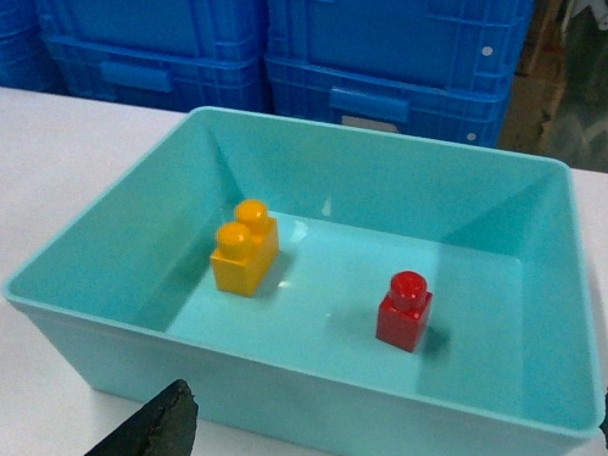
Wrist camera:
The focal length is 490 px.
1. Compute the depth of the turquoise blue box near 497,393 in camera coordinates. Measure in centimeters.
34.0
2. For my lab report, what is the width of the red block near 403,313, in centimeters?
3.4
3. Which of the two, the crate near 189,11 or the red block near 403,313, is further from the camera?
crate
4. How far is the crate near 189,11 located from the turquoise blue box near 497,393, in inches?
21.9
